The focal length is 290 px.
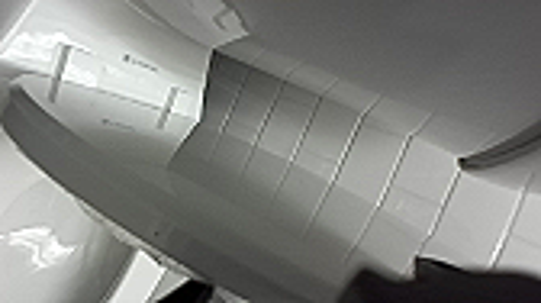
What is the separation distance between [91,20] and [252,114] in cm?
37.5

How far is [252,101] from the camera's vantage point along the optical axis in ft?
2.096

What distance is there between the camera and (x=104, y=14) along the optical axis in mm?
300

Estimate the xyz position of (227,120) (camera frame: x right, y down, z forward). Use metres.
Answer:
(-0.091, -0.088, 0.663)

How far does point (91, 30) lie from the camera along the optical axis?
29.7 cm

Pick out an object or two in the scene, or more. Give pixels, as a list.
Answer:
- lid (120, 195)
- toilet (49, 243)

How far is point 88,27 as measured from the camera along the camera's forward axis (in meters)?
0.294

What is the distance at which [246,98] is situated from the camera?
2.125 feet

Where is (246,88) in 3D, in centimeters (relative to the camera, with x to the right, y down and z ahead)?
(-4.6, -15.9, 65.1)

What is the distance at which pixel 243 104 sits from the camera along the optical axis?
640 millimetres

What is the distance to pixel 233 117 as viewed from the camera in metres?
0.651

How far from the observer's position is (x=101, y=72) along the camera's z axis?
320 mm
